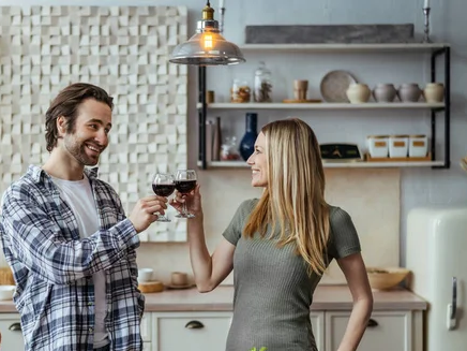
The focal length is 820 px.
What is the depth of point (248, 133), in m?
4.434
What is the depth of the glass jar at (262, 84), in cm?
443.8
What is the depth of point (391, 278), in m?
4.301
